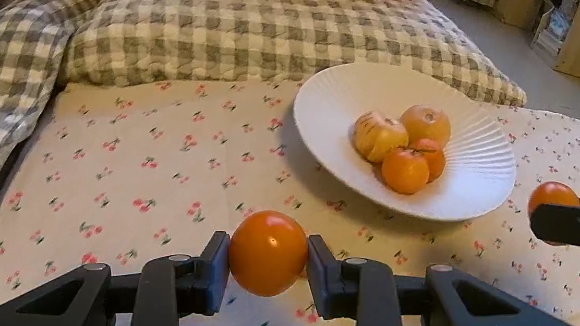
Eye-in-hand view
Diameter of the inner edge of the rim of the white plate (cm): 19.6 centimetres
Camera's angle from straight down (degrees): 46°
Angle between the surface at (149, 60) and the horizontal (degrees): 74°
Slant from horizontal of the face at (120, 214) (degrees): 0°
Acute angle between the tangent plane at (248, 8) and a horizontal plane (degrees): 9°
